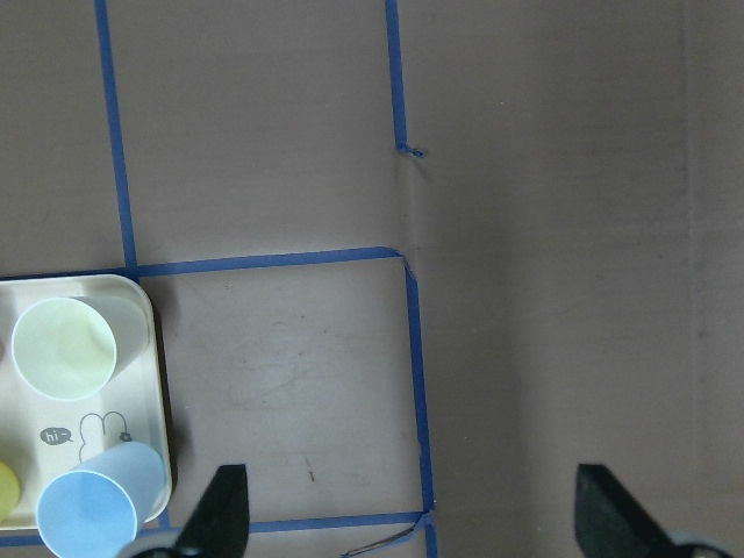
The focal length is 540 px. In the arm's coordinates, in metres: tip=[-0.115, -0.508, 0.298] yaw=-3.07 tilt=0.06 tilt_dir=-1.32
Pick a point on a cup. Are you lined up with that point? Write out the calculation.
Cup: at (71, 343)
Going straight down, the gripper lands at: (396, 328)
Offset right in the picture ≈ -0.286 m
Offset up in the picture ≈ -0.008 m
Picture right, in the arm's axes = (cos(yaw), sin(yaw)) = (cos(-3.07), sin(-3.07)) = (-0.997, -0.072)
Picture up, in the arm's axes = (-sin(yaw), cos(yaw)) = (0.072, -0.997)
Move = offset right * picture right + offset up * picture up = -0.286 * (-0.997, -0.072) + (-0.008) * (0.072, -0.997) = (0.285, 0.029) m
New position = tip + move = (-0.115, -0.508) + (0.285, 0.029) = (0.170, -0.479) m
Distance to move = sqrt(0.285^2 + 0.029^2) = 0.286 m
Lined up (within 0.02 m)? 0.286 >= 0.02, so no
